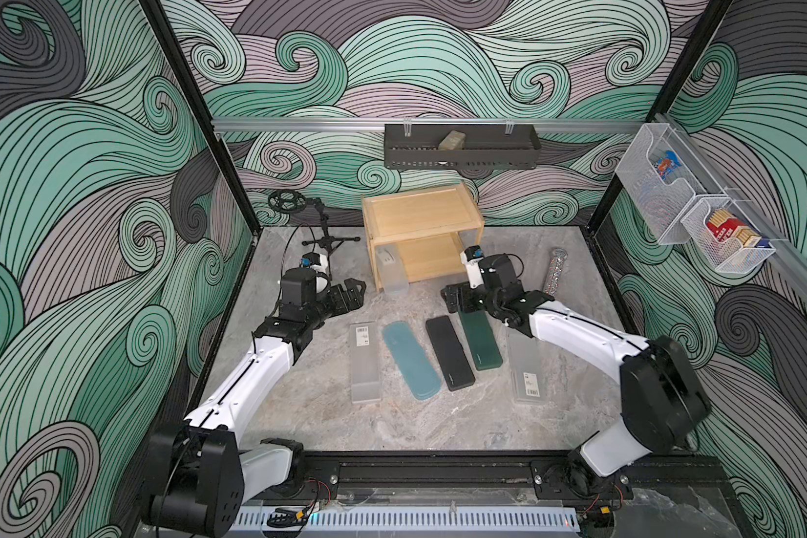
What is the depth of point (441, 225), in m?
0.947
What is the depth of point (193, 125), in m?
0.932
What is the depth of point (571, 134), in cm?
101.3
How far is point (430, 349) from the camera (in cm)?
94.6
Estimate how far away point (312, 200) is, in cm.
98.0
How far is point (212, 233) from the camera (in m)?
1.024
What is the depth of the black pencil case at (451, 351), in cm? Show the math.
Physical size ≈ 19.4 cm
Endpoints: (439, 316), (463, 386)
Apparent size = √((463 - 439)² + (386 - 316)²) = 74 px
Focal length ≈ 360 px
Depth = focal length × physical size / apparent size = 360 × 19.4 / 74 = 94.4 cm
